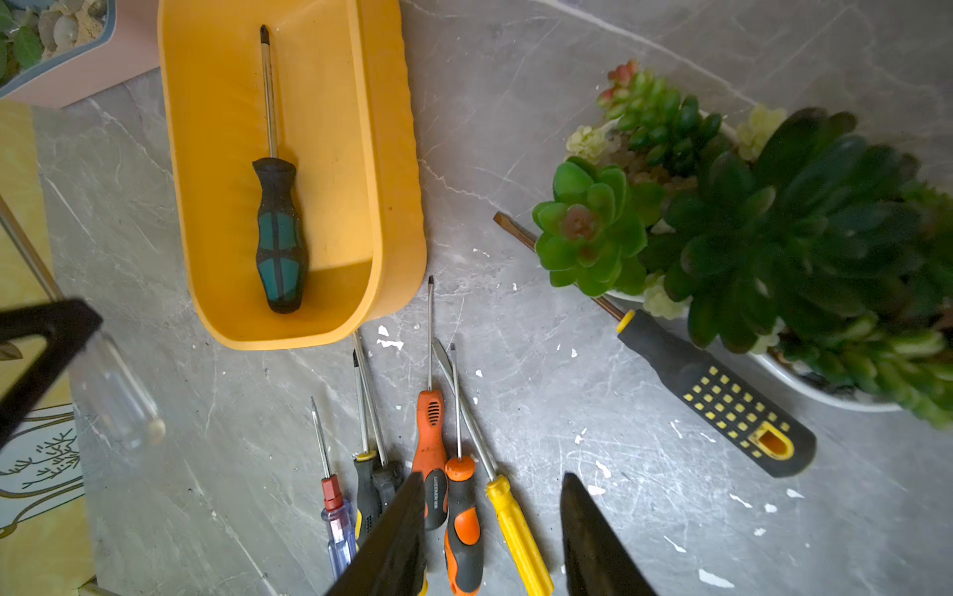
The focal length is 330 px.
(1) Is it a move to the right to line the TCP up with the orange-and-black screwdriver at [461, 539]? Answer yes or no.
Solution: No.
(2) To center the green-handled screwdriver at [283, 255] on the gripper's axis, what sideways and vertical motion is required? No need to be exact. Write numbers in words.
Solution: Left by fifteen centimetres and up by zero centimetres.
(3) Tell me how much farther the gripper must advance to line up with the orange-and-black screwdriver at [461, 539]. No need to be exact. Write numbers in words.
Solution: Seven centimetres.
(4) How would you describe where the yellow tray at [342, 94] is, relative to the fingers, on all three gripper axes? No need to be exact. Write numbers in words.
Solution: Left by eleven centimetres, up by ten centimetres and forward by twenty-three centimetres.
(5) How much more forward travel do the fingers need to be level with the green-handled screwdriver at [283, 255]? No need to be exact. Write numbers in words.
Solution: Eighteen centimetres.
